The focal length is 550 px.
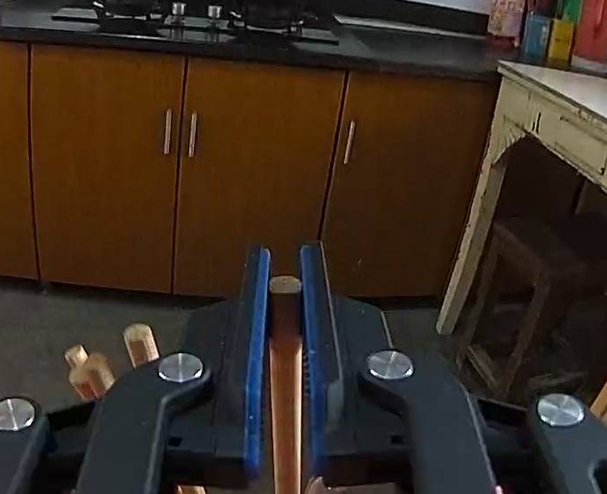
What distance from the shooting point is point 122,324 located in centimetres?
138.5

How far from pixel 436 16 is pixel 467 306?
38.04 inches

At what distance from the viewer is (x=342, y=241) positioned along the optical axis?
1469 millimetres

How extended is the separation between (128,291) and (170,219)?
28.1 centimetres

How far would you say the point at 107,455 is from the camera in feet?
0.23

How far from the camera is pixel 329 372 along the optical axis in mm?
89

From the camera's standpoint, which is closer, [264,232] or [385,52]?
[385,52]

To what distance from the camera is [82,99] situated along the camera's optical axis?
1140mm

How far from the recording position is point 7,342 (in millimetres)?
1213

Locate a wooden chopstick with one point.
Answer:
[283, 442]

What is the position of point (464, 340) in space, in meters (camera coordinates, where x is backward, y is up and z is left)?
(-1.428, -0.265, -0.429)

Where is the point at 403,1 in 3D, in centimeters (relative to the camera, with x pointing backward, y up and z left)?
(-166.9, 80.6, -34.1)

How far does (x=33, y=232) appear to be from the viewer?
130.6 cm

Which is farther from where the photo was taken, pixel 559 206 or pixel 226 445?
pixel 559 206

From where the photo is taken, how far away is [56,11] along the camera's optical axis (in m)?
1.18

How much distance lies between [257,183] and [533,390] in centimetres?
86.8

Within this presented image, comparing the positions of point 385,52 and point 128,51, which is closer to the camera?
point 128,51

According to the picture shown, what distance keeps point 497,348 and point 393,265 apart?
384 millimetres
